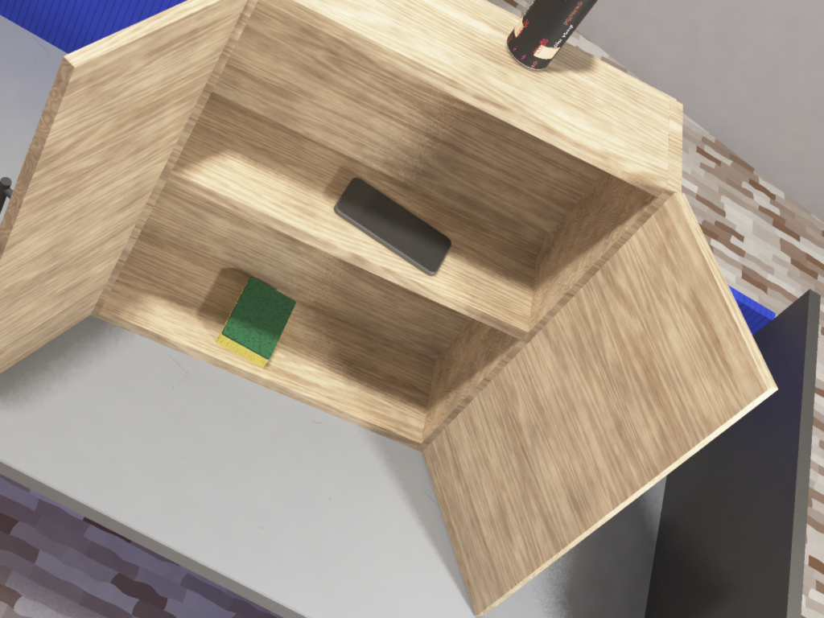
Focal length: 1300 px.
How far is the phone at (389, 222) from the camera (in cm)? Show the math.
Physical size ≈ 14.9 cm
Endpoints: (343, 192), (444, 260)
Size in pixels = √((444 - 343)² + (260 - 192)²) = 122 px
Distance from the camera = focal length · physical size / size in pixels = 1300 · 14.9 / 122 = 158.8 cm
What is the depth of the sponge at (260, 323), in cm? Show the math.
Physical size ≈ 7.3 cm
Endpoints: (233, 309), (280, 334)
Size in pixels = √((280 - 233)² + (334 - 309)²) = 53 px
Distance from the camera = focal length · physical size / size in pixels = 1300 · 7.3 / 53 = 179.1 cm
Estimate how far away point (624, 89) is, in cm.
146.6
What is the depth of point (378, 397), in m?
1.832
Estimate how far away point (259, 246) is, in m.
1.789
